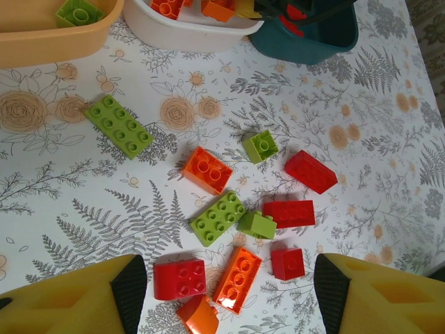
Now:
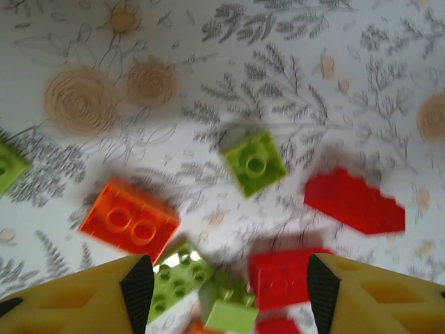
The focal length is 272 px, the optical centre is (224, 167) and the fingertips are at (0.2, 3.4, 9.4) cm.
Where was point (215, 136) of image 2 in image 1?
[239, 136]
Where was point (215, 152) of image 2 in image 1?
[240, 144]
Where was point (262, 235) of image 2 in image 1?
[267, 193]
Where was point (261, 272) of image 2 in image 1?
[274, 206]
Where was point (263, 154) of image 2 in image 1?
[267, 140]
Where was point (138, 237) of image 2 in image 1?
[211, 178]
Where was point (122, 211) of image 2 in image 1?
[204, 163]
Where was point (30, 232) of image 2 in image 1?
[146, 181]
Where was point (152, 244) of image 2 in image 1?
[219, 182]
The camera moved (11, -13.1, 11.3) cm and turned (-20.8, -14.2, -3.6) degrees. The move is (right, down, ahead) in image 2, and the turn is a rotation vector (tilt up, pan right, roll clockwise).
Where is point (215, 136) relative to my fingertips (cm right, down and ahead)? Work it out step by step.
Same point in image 1: (239, 136)
Lens distortion: small
With the camera's turn undone = (239, 136) rotated by (20.8, 14.2, 3.6) degrees = (322, 25)
Shift in y = 25 - 136 = -111 px
Pixels from centre = 25 - 167 = -142 px
Depth = (focal length · move down - pixels from centre · move ahead) / shift = (272 · (-13.1) - (-142) · 11.3) / (-111) = (-3563.2 - (-1604.6)) / (-111) = -1958.6 / (-111) = 17.6 cm
Right of the camera = (x - centre x) · depth / focal length = (215 - 224) · 17.6 / 272 = -0.6 cm
Down from the camera = (y - centre y) · depth / focal length = (136 - 167) · 17.6 / 272 = -2.0 cm
From the fingertips = (right, down, depth) - fingertips = (-0.6, -2.0, 17.6) - (0.2, 3.4, 9.4) = (-0.8, -5.4, 8.2) cm
Would closing now pinch that exact spot? no
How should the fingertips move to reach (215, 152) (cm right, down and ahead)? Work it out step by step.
Same point in image 1: (240, 144)
Lens distortion: small
With the camera's turn undone = (240, 144) rotated by (20.8, 14.2, 3.6) degrees = (322, 36)
Shift in y = 36 - 152 = -116 px
Pixels from centre = 36 - 167 = -131 px
Depth = (focal length · move down - pixels from centre · move ahead) / shift = (272 · (-13.1) - (-131) · 11.3) / (-116) = (-3563.2 - (-1480.3)) / (-116) = -2082.9 / (-116) = 18.0 cm
Right of the camera = (x - centre x) · depth / focal length = (215 - 224) · 18.0 / 272 = -0.6 cm
Down from the camera = (y - centre y) · depth / focal length = (152 - 167) · 18.0 / 272 = -1.0 cm
From the fingertips = (right, down, depth) - fingertips = (-0.6, -1.0, 18.0) - (0.2, 3.4, 9.4) = (-0.8, -4.4, 8.6) cm
Would closing now pinch that exact spot? no
